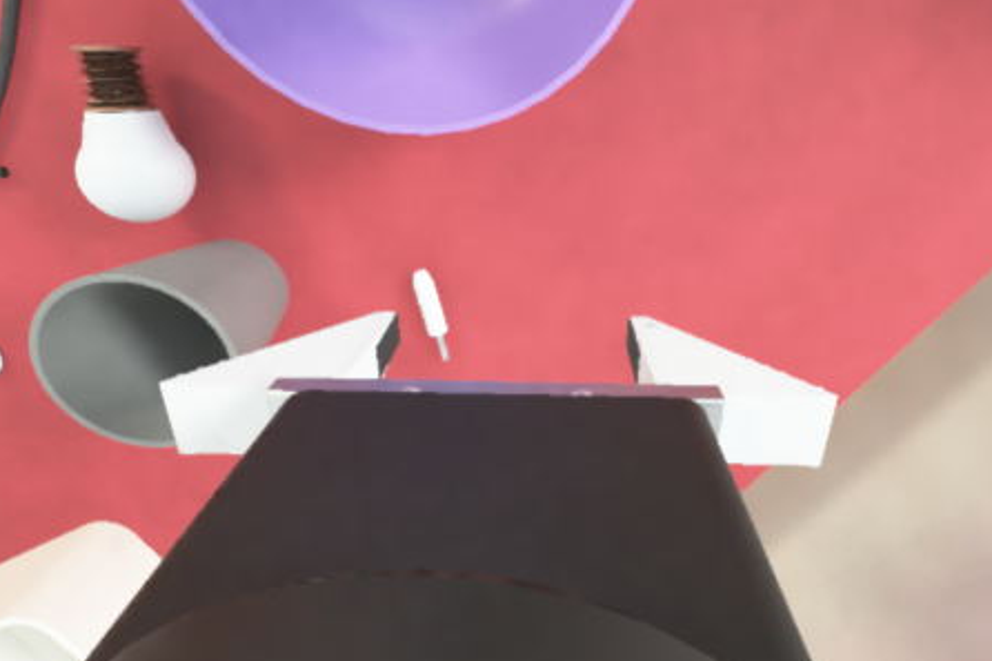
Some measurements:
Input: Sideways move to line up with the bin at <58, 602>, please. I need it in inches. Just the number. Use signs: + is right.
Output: -10.1
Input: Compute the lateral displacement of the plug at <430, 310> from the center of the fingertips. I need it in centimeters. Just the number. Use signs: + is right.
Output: -5.4
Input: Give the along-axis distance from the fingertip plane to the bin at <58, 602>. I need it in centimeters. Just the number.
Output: 6.6
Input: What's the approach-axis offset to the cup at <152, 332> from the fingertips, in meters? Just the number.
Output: 0.093
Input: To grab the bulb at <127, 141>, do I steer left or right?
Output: left
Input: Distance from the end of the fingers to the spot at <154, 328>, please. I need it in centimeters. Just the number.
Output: 21.3
